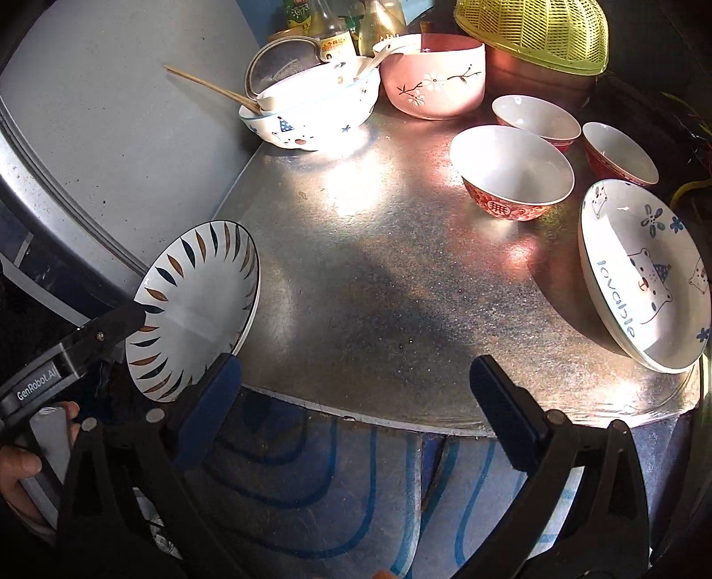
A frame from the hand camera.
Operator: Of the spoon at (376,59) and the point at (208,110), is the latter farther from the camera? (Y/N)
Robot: Y
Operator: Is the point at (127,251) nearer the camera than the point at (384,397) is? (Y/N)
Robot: N
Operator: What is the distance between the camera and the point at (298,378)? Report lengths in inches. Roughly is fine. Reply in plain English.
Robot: Somewhere near 8 inches.
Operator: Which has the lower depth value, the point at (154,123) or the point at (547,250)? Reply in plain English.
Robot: Going with the point at (547,250).
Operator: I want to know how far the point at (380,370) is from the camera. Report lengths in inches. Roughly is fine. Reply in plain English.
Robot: Somewhere near 7 inches.
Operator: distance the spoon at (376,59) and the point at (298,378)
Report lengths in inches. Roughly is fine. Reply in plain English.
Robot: Roughly 13 inches in a straight line.
